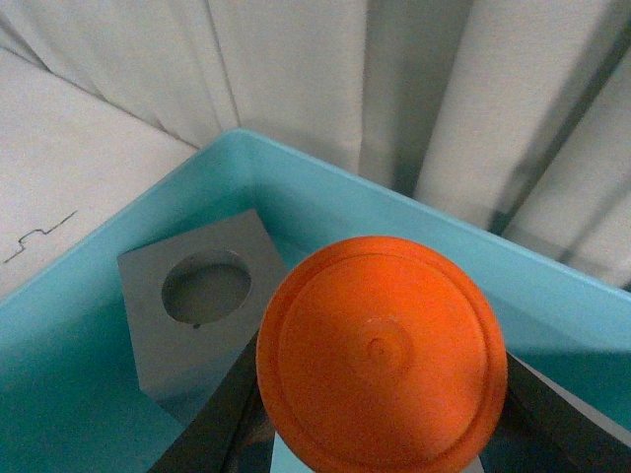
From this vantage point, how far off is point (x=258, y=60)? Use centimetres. 27.0cm.
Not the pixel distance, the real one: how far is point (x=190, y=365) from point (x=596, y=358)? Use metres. 0.235m.
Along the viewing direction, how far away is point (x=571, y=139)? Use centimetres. 18.4cm.
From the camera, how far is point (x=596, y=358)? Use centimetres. 23.2cm.
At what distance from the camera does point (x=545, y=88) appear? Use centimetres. 17.7cm.
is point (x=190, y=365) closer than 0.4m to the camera Yes.
